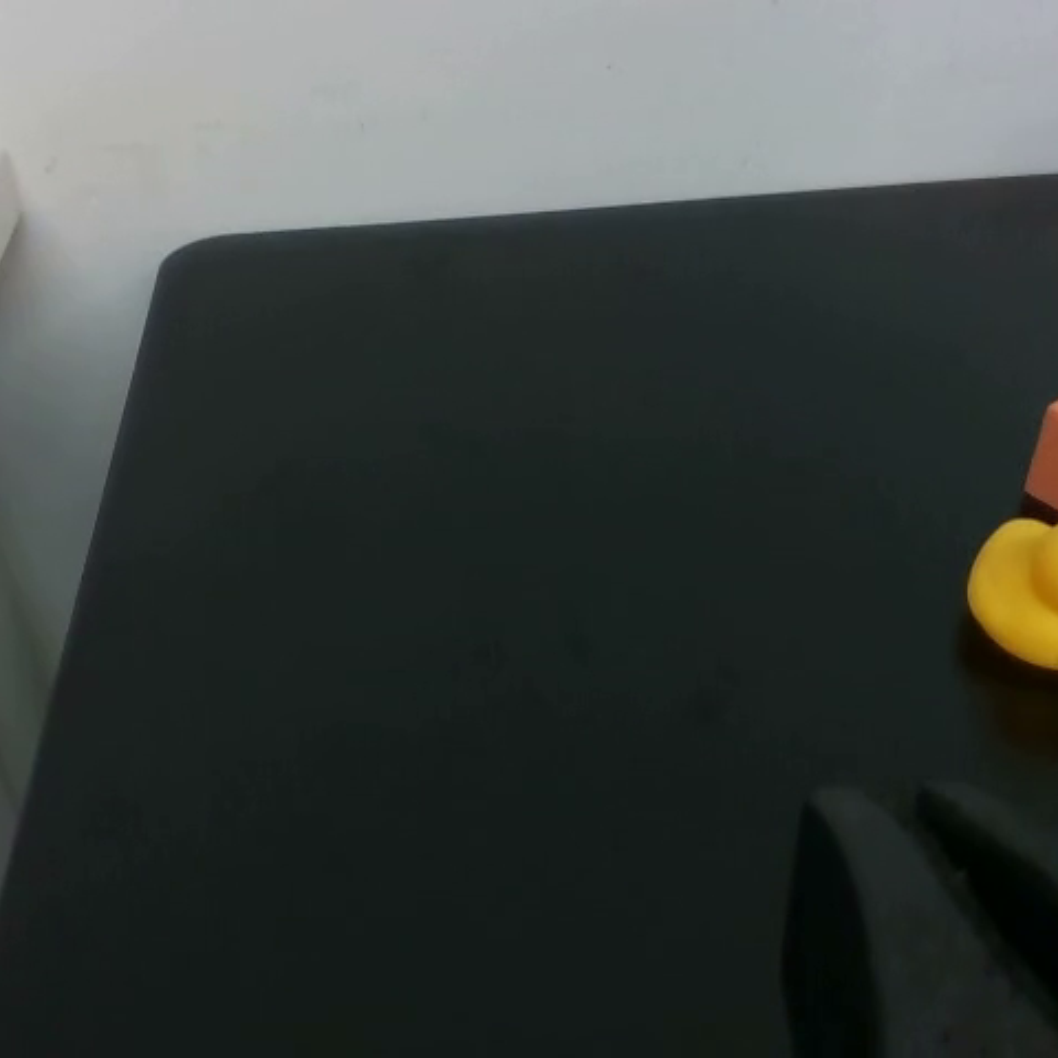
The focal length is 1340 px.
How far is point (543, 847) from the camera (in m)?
0.392
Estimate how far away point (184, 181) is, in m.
0.712
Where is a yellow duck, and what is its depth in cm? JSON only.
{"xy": [1034, 591], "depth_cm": 43.0}
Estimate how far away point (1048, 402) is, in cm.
54.8
